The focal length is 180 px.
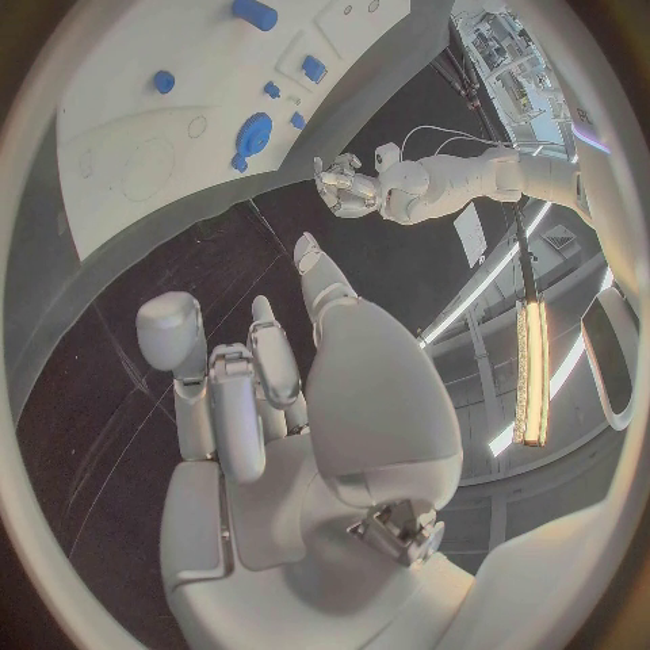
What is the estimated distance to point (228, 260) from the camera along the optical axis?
77.5 cm

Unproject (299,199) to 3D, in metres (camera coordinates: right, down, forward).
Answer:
(-0.104, -0.560, 0.925)

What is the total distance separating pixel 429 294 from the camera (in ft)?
3.516

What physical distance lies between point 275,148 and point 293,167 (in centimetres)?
15.6

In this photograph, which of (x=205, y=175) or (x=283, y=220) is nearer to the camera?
(x=205, y=175)

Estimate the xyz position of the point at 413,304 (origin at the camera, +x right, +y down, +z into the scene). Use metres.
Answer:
(0.617, -0.110, 1.092)

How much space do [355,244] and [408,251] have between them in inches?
13.07

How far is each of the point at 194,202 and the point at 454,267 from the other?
1.369 metres

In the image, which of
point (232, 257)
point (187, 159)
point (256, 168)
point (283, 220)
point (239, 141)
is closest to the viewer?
point (187, 159)

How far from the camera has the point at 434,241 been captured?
969mm

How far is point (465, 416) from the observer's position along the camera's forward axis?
2.186 meters

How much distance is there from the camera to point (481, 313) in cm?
257.9

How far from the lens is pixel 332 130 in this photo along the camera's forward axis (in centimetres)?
40.3

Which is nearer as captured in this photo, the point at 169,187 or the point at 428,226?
the point at 169,187

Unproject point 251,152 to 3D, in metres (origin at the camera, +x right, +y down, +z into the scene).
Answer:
(-0.101, -0.208, 0.217)

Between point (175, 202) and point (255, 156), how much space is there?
15.9 cm

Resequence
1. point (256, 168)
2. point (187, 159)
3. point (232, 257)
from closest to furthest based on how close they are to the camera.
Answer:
1. point (187, 159)
2. point (256, 168)
3. point (232, 257)

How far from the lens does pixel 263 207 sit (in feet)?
3.105

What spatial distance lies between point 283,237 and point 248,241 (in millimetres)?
214

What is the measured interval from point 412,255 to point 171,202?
45.15 inches

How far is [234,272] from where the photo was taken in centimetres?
78.4

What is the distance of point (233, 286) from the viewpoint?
0.769m
